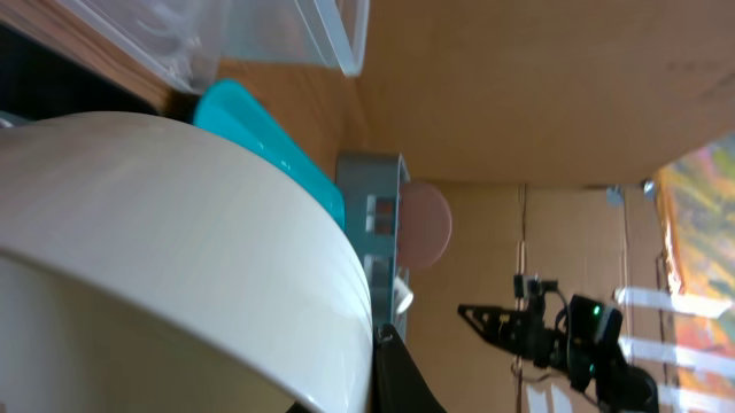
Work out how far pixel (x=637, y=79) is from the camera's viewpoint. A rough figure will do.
~24 inches.
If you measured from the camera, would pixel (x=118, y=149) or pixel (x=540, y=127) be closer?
Pixel (x=118, y=149).
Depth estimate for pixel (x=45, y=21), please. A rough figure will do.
~6 inches.
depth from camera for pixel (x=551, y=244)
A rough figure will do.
~41 inches.
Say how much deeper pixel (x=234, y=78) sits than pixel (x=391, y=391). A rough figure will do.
~8 inches.
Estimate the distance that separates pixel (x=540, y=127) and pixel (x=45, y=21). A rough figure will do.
~33 inches.
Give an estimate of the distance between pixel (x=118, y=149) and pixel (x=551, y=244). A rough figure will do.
~44 inches.
